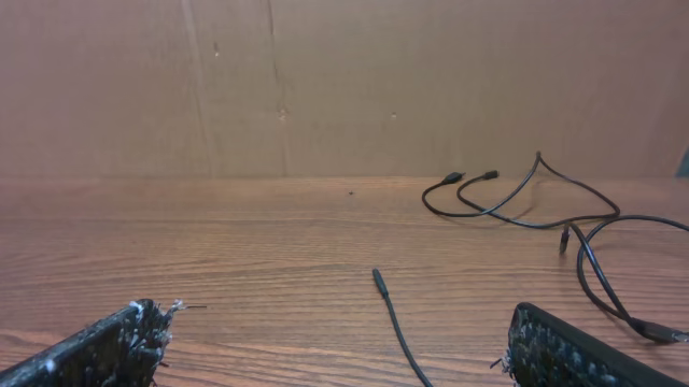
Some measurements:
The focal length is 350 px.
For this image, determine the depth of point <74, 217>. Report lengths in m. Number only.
0.55

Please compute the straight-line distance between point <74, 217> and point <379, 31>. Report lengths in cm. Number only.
56

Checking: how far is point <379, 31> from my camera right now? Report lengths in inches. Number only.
21

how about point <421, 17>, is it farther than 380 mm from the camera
yes

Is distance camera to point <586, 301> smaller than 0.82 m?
yes

